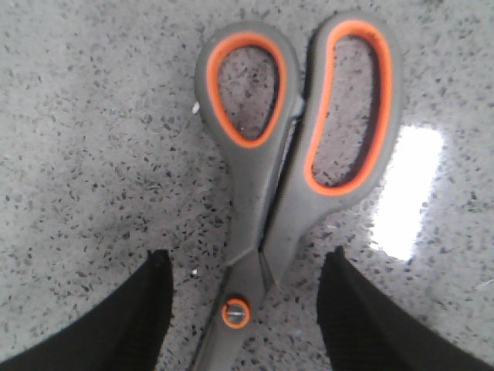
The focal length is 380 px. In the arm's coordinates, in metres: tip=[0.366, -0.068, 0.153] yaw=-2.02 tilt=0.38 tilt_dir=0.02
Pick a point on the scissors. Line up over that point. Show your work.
Scissors: at (280, 200)
Spot straight below the gripper: (257, 257)
Error right in the picture ≈ 0.008 m
Error up in the picture ≈ 0.022 m
Picture right, in the arm's axes = (cos(yaw), sin(yaw)) = (cos(-2.02), sin(-2.02)) = (-0.434, -0.901)
Picture up, in the arm's axes = (-sin(yaw), cos(yaw)) = (0.901, -0.434)
Move = error right * picture right + error up * picture up = 0.008 * (-0.434, -0.901) + 0.022 * (0.901, -0.434) = (0.016, -0.017) m
Target = tip + move = (0.366, -0.068) + (0.016, -0.017) = (0.382, -0.085) m
Distance to move = sqrt(0.016^2 + (-0.017)^2) = 0.023 m
Lined up already (within 0.02 m)? 0.023 >= 0.02, so no
